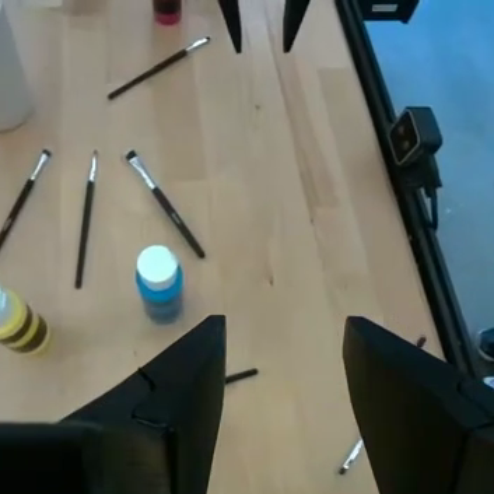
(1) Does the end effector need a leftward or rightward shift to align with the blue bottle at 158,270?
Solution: left
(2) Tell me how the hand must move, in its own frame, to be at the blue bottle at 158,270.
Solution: left: 2.6 inches, then down: 2.2 inches, then forward: 7.3 inches
